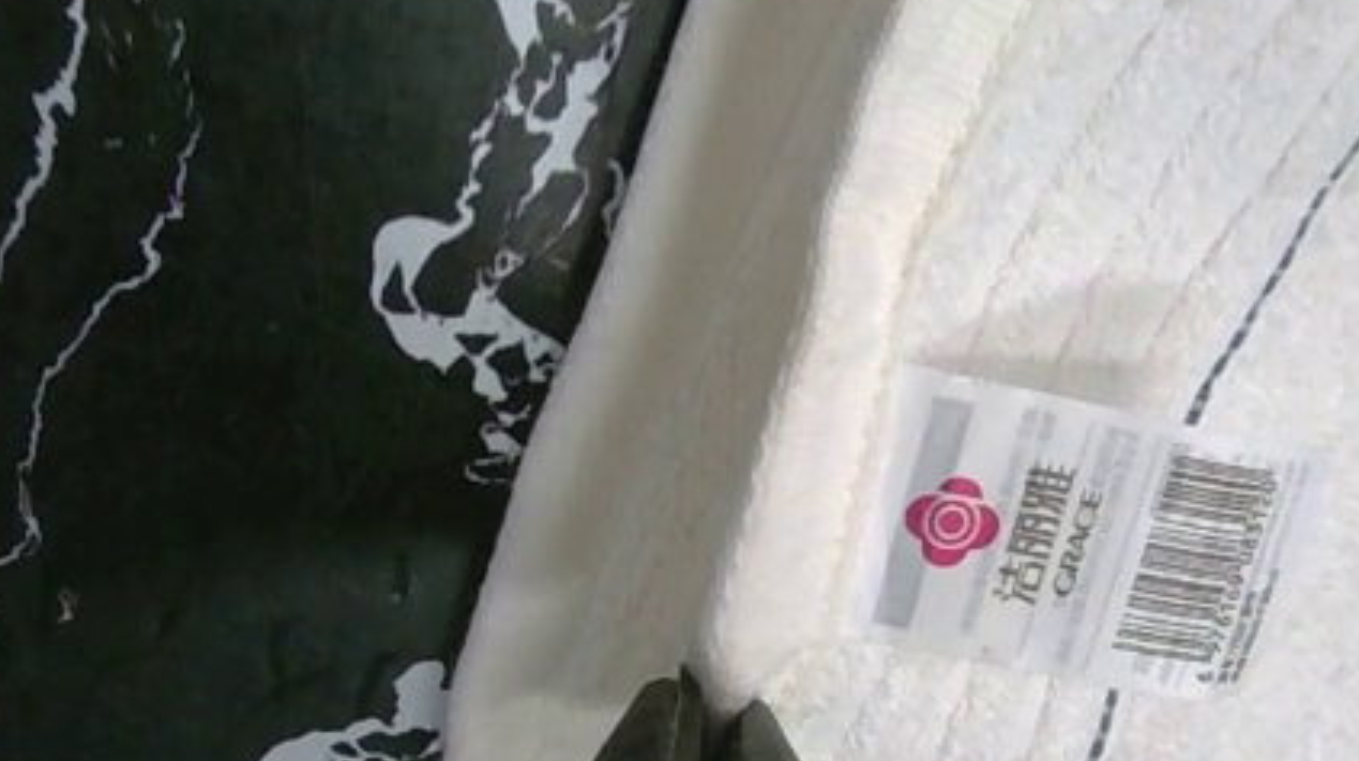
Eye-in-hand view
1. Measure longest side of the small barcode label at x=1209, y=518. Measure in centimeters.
About 3.1 centimeters.
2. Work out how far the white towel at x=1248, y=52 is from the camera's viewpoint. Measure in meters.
About 0.162 meters.
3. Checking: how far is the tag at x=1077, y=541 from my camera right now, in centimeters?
About 19.0 centimeters.
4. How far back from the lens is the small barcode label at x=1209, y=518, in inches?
About 7.7 inches.
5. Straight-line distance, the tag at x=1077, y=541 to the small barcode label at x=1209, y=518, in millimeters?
About 22 millimeters.
